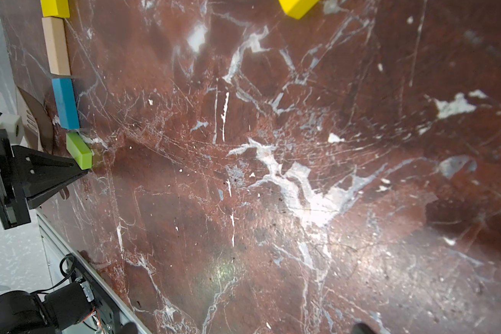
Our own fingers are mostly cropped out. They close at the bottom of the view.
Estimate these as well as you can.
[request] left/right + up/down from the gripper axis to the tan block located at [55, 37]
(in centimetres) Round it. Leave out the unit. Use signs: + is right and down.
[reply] -23, -10
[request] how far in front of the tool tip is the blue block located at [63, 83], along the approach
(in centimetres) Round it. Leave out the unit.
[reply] 29
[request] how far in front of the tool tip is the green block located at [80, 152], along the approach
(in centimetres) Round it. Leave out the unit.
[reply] 26
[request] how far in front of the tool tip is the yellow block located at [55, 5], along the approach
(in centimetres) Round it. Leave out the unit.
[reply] 28
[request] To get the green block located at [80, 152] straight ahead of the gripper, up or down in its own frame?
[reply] down
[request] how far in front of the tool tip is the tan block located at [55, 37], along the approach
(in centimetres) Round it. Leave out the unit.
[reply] 29
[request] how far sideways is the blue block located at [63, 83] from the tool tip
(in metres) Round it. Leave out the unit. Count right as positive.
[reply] -0.23
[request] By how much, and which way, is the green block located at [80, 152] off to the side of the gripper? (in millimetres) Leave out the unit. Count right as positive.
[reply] -217
